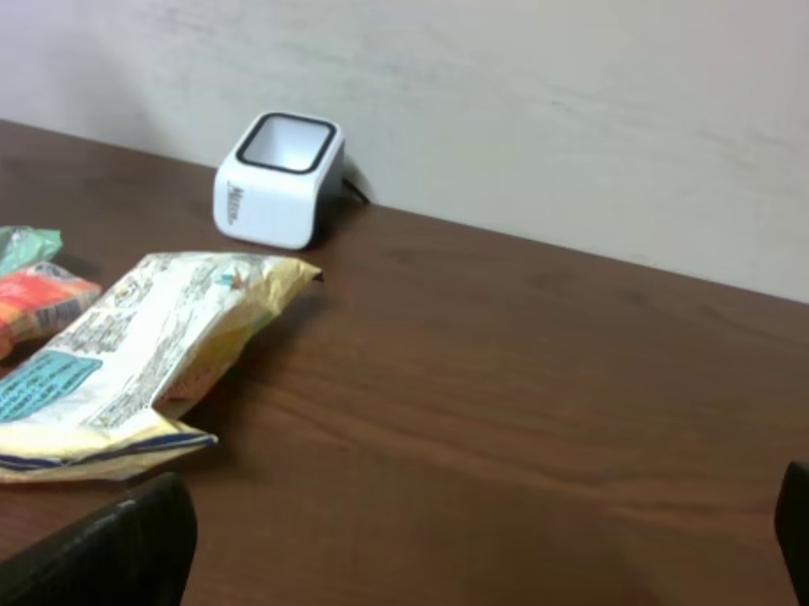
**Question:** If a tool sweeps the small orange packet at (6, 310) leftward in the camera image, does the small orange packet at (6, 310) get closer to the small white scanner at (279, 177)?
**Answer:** no

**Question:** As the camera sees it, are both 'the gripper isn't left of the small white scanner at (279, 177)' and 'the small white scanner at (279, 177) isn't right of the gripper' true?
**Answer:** yes

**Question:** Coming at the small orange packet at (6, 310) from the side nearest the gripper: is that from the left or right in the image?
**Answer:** right

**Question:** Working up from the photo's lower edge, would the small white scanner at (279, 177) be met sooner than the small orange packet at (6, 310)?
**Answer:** no

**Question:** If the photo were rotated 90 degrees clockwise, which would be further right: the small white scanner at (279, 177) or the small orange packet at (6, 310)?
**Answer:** the small white scanner

